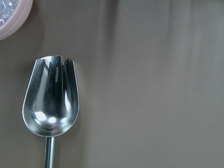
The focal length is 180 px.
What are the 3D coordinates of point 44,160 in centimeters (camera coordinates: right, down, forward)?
(-11.8, 13.5, 32.5)

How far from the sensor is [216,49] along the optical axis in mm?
361

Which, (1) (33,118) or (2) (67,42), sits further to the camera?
(2) (67,42)

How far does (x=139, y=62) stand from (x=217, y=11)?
184mm

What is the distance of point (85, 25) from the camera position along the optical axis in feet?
1.178

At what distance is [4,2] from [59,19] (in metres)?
0.093

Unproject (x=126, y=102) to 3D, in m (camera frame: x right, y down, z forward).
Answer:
(0.028, 0.037, 0.363)

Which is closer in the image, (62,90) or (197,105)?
(62,90)

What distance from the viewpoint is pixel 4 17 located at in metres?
0.300

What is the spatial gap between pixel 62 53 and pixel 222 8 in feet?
1.074

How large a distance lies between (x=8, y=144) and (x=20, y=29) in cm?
22.6

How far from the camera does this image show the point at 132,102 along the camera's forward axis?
36.3cm

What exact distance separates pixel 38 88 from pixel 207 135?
13.30 inches

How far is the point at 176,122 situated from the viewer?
0.364 m

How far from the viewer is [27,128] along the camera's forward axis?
1.191 feet

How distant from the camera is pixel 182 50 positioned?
14.20 inches

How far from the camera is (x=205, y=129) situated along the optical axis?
0.364 m

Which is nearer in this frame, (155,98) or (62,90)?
(62,90)

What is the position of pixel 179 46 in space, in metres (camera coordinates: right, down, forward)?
(0.132, -0.072, 0.360)

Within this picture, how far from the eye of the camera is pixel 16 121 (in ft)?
1.190

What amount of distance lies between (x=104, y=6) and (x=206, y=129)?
1.039 feet
